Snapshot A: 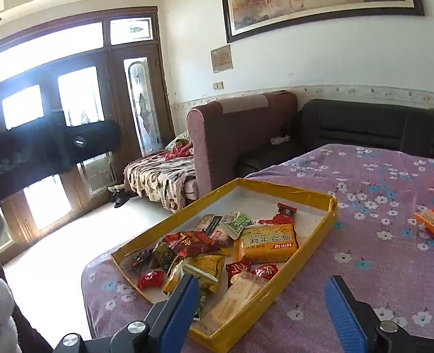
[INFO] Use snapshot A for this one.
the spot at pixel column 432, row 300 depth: 0.2 m
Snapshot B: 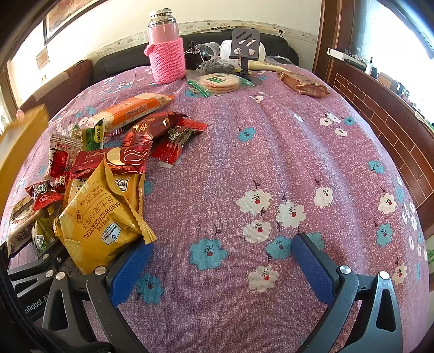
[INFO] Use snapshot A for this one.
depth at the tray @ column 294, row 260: 0.3 m
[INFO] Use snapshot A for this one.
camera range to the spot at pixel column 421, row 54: 1.1 m
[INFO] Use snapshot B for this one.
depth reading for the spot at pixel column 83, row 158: 0.1 m
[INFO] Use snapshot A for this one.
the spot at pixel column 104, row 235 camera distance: 2.2 m
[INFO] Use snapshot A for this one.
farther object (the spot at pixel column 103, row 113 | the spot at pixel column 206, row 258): The spot at pixel column 103, row 113
